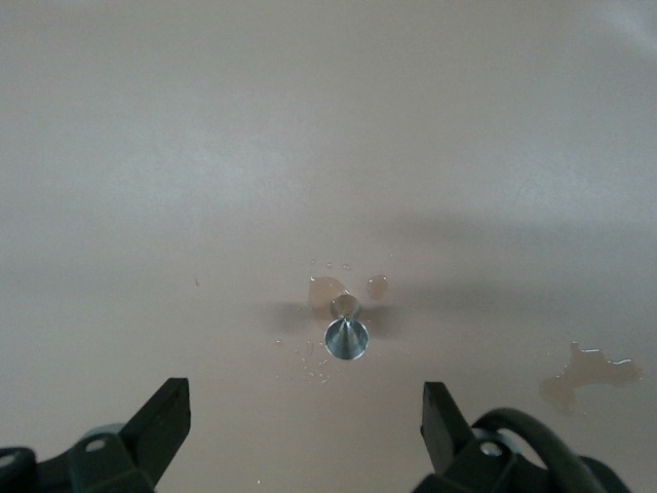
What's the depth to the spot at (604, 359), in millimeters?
553 mm.
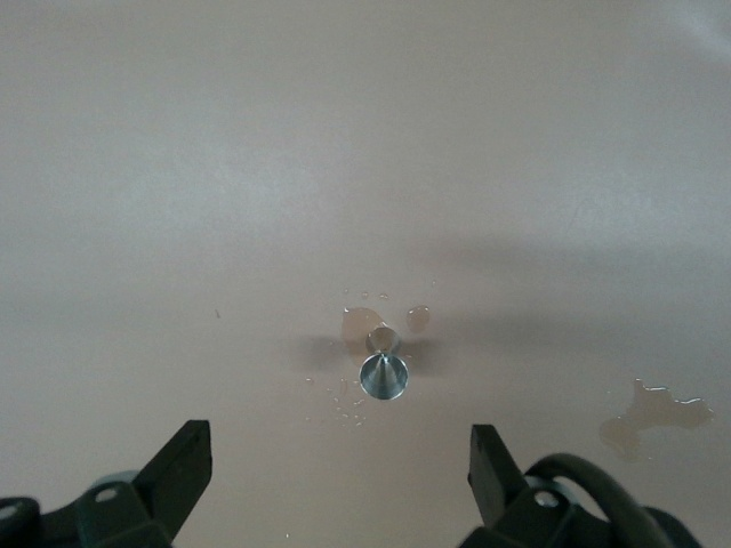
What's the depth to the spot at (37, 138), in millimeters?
515 mm.
